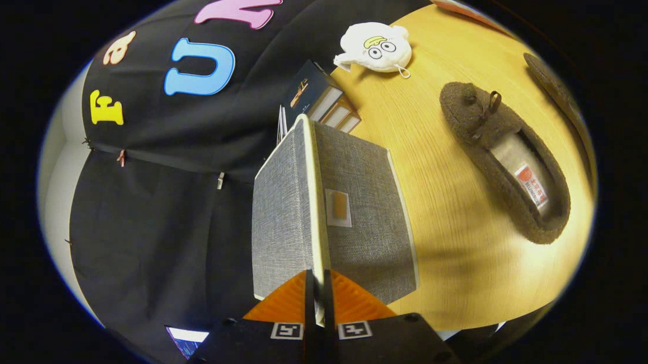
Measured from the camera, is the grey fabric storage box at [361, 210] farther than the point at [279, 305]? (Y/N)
Y
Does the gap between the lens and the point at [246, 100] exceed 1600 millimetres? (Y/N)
N
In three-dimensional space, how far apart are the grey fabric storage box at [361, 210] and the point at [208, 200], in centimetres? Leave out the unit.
95
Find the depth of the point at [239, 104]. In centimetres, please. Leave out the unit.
73
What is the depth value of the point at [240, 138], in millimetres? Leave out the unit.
904
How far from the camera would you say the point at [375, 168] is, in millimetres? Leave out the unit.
269
